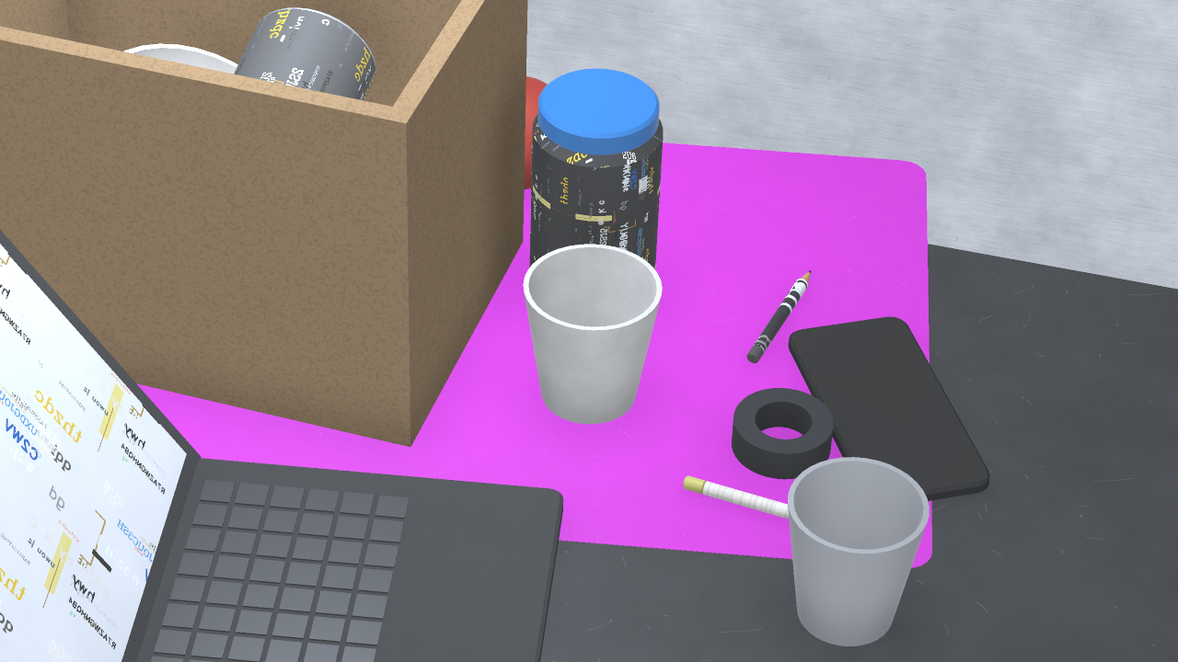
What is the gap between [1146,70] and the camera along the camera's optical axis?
2.008 meters

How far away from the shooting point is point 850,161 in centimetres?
177.4

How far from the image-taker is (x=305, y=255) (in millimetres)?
1486

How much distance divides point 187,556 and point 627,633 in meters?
0.234

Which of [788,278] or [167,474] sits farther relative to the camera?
[788,278]

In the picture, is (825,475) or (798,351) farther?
(798,351)

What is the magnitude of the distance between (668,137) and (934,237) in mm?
220

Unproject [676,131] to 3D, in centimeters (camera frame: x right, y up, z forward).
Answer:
(6.8, 15.5, 214.9)

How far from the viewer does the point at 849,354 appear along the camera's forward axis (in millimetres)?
1611

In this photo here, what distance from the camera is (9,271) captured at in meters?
1.427

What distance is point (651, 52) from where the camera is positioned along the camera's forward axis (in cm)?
211.1

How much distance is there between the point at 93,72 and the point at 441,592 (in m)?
0.327

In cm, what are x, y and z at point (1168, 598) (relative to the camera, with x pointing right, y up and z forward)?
(30.7, -14.2, 147.5)

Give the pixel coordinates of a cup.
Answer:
(853, 518)

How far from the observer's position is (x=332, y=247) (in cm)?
147.7

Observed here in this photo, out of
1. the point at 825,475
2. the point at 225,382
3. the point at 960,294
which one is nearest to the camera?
the point at 825,475

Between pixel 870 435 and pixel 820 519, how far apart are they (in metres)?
0.120

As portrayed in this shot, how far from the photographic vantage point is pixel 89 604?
138.2cm
